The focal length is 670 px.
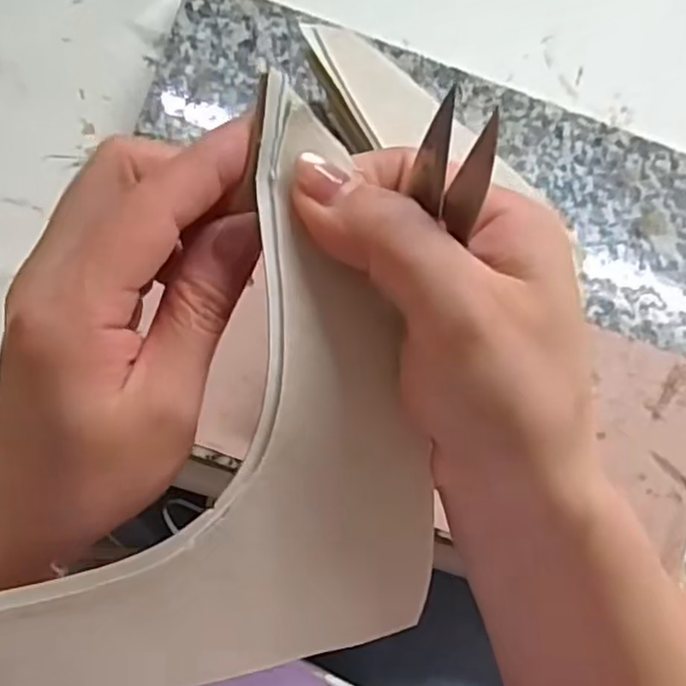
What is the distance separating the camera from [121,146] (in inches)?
7.38

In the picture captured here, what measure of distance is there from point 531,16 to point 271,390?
0.43 m

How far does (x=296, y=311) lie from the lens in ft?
0.62

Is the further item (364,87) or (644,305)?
(644,305)

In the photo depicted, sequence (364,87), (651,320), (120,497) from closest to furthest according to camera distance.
(120,497) → (364,87) → (651,320)

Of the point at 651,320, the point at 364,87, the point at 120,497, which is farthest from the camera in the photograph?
the point at 651,320

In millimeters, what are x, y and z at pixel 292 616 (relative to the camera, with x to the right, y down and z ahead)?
(-17, 92, 213)

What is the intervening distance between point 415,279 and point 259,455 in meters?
0.06

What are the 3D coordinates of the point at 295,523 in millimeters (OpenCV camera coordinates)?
(-15, 57, 202)

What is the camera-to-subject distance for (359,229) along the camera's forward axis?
0.596 ft

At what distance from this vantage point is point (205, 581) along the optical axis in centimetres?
19.3

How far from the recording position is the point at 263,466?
0.19m

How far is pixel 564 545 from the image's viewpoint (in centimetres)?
21.4

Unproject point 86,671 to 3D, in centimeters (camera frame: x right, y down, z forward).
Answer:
(-8.2, 10.5, 18.9)

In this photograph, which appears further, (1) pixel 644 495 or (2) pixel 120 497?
(1) pixel 644 495

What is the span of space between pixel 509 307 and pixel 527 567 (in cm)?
9.7

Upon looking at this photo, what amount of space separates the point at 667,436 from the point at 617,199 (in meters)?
0.15

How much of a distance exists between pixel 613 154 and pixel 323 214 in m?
0.34

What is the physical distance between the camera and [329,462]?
20.3cm

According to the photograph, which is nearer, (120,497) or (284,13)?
(120,497)

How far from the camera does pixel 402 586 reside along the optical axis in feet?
0.76

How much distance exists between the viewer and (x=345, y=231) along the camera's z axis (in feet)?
0.60

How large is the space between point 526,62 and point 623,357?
0.697ft
